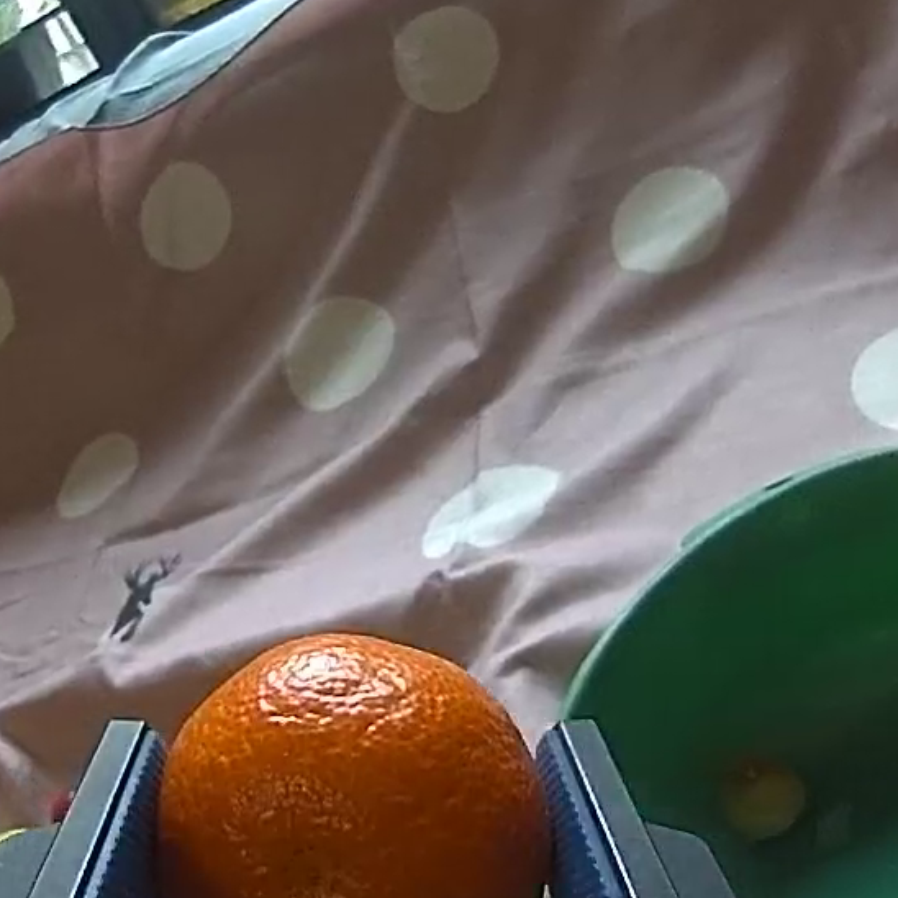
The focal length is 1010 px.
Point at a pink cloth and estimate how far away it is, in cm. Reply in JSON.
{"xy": [757, 158], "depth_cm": 48.8}
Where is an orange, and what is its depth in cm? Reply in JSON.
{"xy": [348, 793], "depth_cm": 9.6}
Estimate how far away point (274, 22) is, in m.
0.620
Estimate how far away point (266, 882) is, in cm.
9.4
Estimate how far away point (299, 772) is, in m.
0.098
